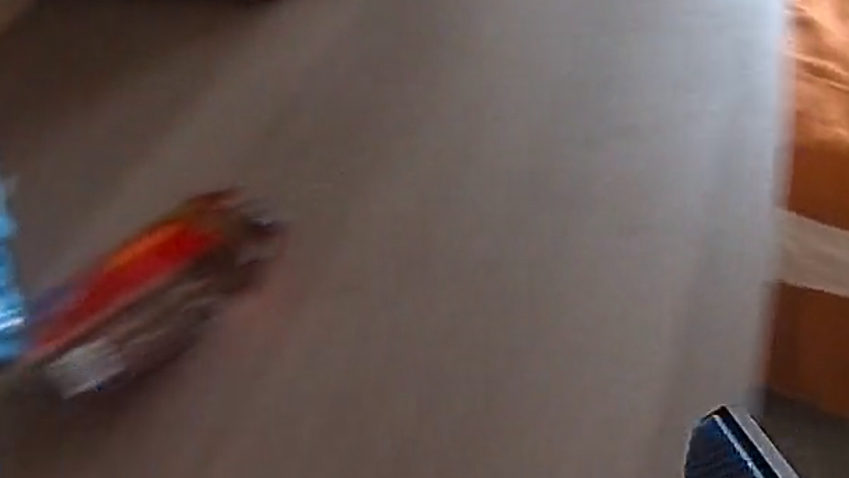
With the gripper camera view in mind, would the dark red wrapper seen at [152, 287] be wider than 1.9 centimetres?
Yes
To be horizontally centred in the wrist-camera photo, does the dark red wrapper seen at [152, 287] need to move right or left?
right
